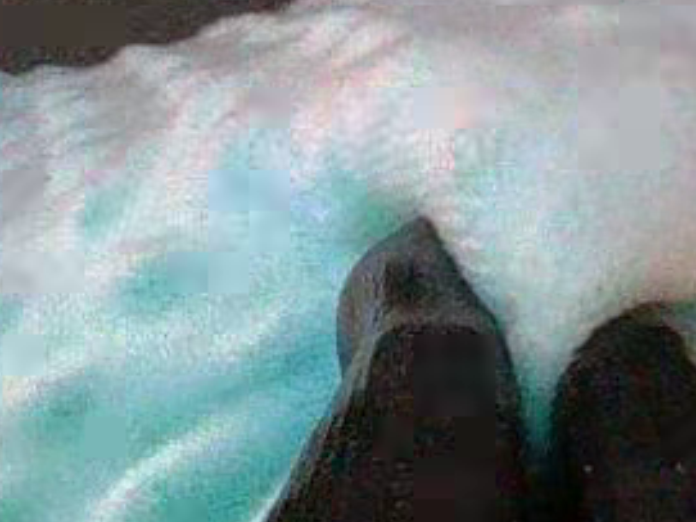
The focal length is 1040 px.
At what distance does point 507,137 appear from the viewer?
8.9cm

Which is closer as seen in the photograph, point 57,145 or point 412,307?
point 412,307

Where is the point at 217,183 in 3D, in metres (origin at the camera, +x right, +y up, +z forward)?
(-0.015, 0.009, 0.118)

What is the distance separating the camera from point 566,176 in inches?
3.36

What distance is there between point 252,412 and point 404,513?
50 mm

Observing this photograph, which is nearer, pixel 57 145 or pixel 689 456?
pixel 689 456

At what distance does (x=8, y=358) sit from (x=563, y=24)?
0.072 meters

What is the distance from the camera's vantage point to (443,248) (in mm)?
92

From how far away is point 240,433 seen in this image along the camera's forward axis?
111mm

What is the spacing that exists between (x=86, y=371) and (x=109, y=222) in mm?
18

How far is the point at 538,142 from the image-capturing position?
0.087 m

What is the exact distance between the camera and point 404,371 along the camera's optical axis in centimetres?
7.3

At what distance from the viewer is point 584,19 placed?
4.14 inches

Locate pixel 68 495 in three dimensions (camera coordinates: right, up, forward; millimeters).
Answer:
(-30, -25, 114)

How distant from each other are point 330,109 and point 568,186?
0.103 ft

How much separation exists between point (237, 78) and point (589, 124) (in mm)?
51

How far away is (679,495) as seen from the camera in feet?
0.212

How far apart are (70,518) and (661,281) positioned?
67 mm

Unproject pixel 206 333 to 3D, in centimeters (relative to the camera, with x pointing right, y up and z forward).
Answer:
(-1.5, -0.8, 11.3)

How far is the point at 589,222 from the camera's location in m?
0.084

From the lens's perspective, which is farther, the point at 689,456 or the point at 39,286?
the point at 39,286
